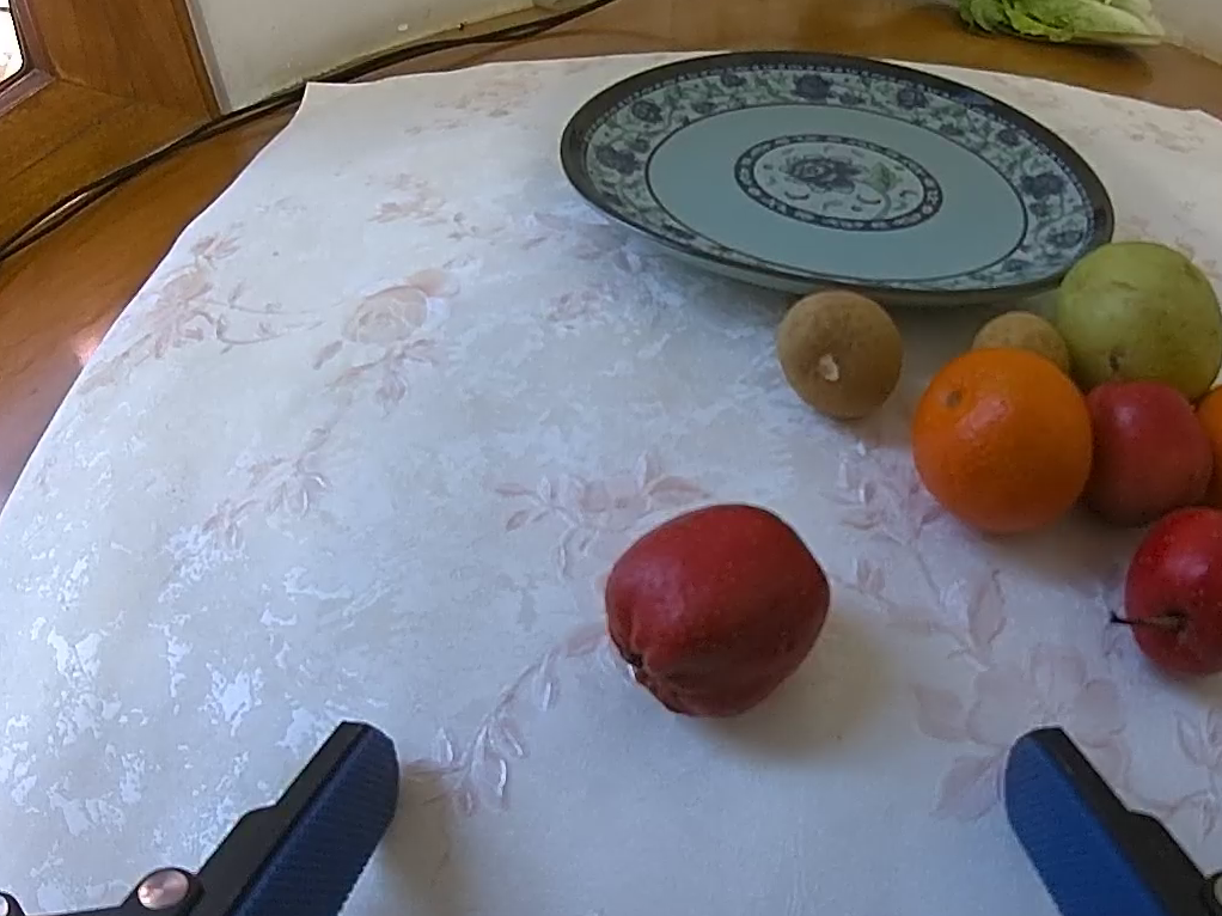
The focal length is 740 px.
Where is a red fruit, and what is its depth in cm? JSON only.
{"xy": [719, 600], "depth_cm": 9.7}
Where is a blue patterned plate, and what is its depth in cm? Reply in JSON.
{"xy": [773, 168], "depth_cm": 21.8}
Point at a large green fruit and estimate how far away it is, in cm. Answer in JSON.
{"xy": [1137, 313], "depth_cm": 13.1}
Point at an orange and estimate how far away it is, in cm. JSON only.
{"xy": [1004, 444], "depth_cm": 12.0}
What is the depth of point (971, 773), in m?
0.111
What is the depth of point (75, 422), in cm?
16.1
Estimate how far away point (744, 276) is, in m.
0.161
